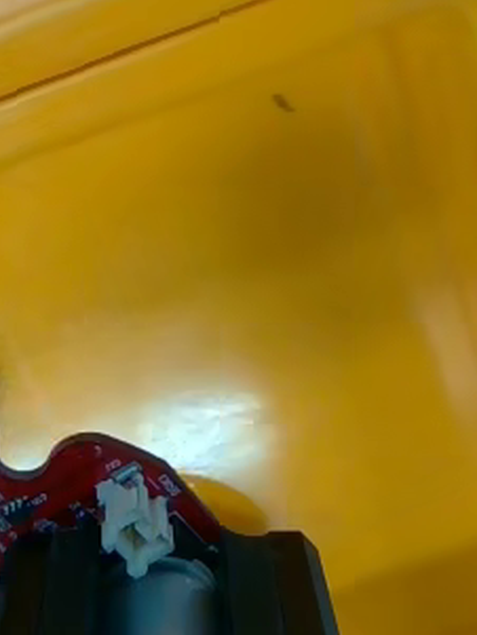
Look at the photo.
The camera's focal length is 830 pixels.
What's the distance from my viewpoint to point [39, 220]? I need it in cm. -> 26.0 centimetres
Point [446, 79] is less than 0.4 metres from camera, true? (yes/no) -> Yes
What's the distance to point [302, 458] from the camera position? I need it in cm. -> 31.9 centimetres
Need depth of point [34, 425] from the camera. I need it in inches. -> 11.7 inches
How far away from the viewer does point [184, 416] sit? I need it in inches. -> 12.0 inches
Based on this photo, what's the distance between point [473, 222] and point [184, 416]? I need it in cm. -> 12.2 centimetres
